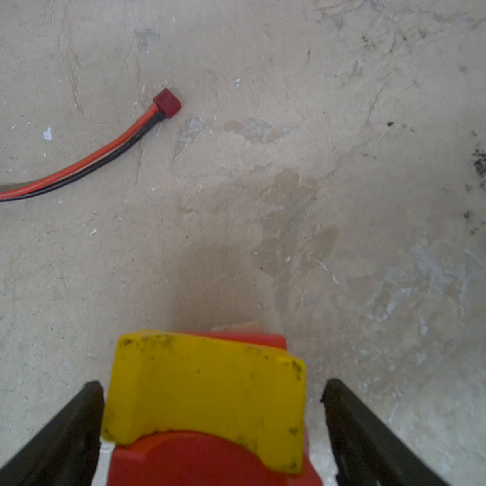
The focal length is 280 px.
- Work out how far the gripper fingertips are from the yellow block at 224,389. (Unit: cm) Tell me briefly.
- 1.4 centimetres away.
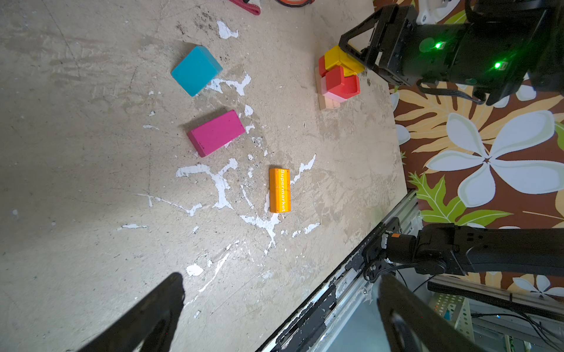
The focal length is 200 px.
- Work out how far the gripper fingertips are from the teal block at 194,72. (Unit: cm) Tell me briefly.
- 21.4 centimetres away.
